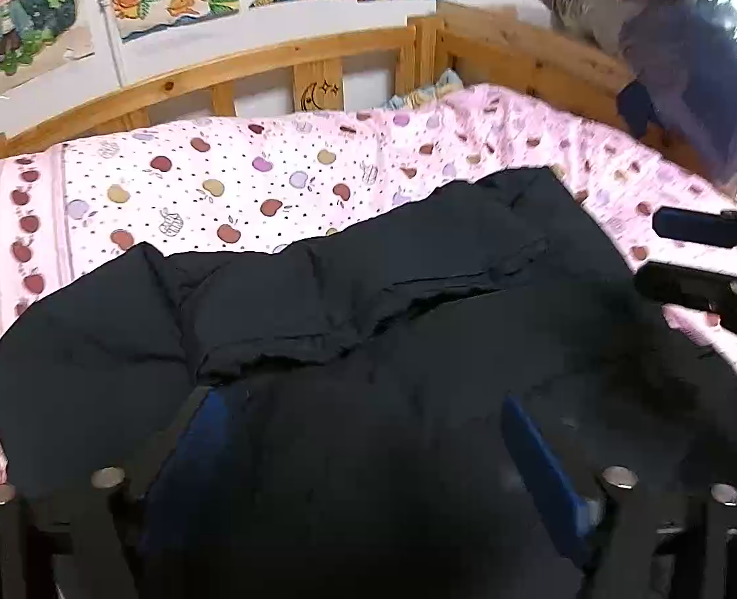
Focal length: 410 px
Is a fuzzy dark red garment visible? no
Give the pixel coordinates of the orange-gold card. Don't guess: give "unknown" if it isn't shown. unknown
